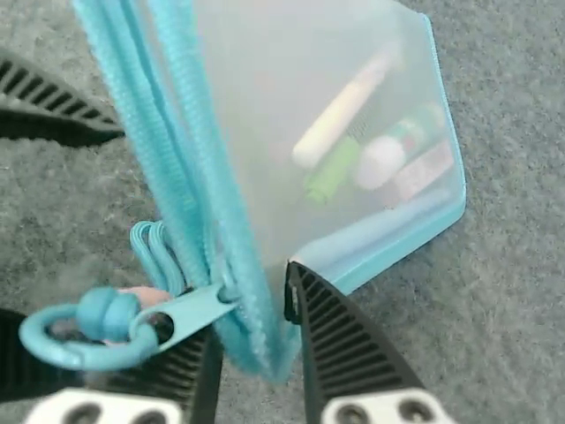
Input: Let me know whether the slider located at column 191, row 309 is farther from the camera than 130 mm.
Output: No
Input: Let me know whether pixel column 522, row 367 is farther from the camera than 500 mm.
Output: No
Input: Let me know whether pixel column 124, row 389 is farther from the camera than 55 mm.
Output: Yes
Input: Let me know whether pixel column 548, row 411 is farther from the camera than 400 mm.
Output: No
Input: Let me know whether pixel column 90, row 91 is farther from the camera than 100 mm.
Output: Yes
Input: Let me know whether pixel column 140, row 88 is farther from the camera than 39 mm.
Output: Yes
